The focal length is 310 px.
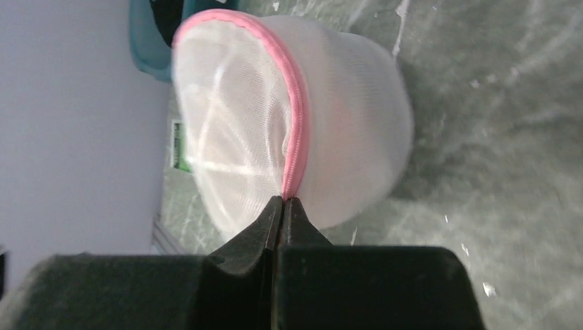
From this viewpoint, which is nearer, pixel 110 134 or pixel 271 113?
pixel 271 113

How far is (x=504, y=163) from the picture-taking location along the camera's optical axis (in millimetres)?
201

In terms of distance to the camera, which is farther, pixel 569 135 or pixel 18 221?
pixel 18 221

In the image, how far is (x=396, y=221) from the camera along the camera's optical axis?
0.859 feet

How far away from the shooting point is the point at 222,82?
16.4 cm

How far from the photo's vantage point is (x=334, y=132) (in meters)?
0.156

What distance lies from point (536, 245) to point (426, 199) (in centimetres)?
7.5

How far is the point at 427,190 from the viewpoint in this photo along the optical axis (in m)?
0.241

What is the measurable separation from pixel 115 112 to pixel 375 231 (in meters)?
0.554

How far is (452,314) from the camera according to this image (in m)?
0.029

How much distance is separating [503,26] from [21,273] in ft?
2.641

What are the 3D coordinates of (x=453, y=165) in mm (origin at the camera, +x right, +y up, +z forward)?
(122, 0, 226)

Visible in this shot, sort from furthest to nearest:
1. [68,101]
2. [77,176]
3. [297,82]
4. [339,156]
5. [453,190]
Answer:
1. [77,176]
2. [68,101]
3. [453,190]
4. [339,156]
5. [297,82]

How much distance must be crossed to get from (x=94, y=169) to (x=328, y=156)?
0.606 m

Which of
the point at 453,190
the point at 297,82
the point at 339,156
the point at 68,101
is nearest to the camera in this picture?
the point at 297,82

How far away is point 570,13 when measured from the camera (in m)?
0.175

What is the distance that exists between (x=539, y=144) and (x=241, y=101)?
18.5 centimetres

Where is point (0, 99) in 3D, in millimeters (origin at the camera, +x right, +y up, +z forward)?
(-464, 104, 494)

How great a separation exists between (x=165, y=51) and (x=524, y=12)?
47.8 cm

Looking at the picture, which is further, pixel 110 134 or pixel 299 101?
pixel 110 134

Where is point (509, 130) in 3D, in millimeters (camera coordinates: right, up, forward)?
(145, 23, 199)

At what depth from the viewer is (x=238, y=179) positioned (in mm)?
172

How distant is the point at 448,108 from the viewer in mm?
227
